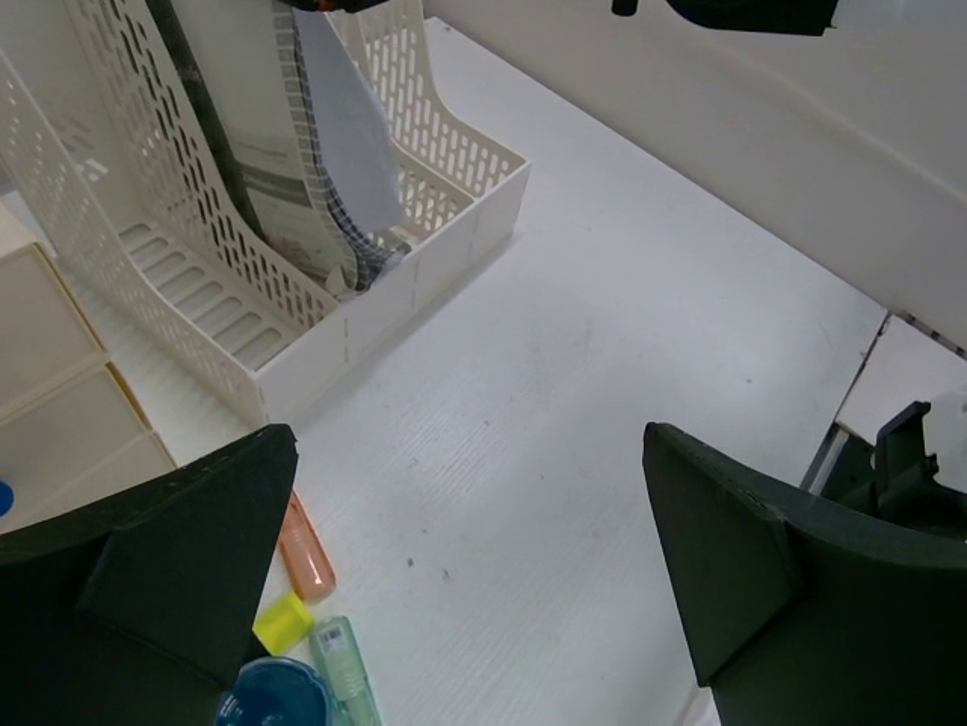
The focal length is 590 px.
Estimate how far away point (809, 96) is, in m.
0.591
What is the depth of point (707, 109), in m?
0.664
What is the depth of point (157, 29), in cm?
33.9
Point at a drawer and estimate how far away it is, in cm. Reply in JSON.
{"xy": [49, 341], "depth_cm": 25.3}
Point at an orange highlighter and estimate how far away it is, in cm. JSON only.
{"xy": [304, 555], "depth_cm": 39.2}
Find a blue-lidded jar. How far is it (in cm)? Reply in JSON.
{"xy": [280, 691], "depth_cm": 29.9}
